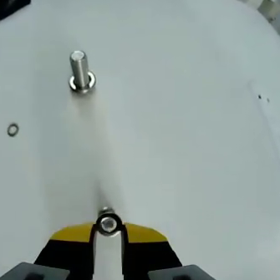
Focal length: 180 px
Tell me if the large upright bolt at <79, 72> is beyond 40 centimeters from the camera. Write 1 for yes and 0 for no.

0

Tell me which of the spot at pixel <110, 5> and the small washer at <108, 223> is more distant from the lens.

That would be the spot at pixel <110, 5>.

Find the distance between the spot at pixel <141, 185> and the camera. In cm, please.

20.9 centimeters or so.

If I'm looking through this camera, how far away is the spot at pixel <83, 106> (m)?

It's 0.224 meters away.

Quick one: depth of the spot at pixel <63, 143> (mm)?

204 millimeters or so.

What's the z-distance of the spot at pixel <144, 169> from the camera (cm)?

That's 21.5 centimeters.

